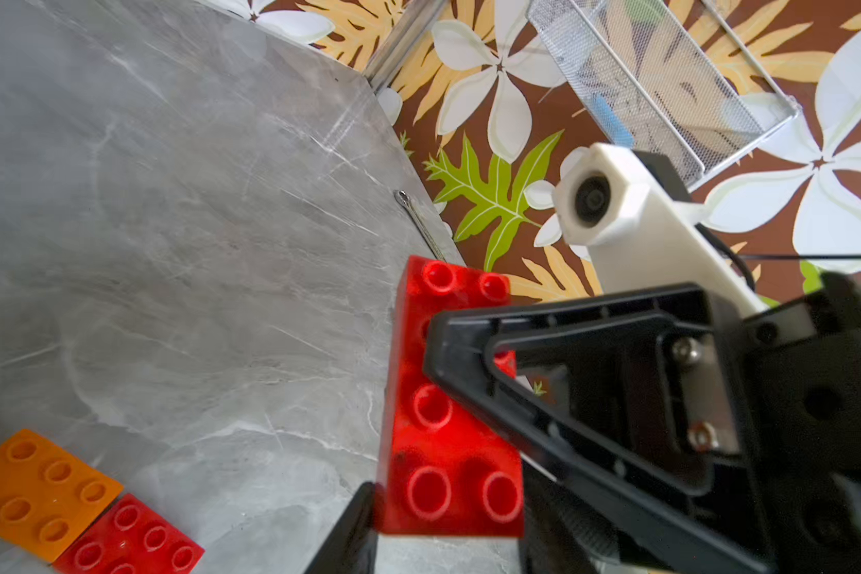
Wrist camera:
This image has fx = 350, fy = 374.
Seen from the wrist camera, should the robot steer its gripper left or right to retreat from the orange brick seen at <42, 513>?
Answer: right
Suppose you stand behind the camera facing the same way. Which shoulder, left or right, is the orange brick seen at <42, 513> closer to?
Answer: left
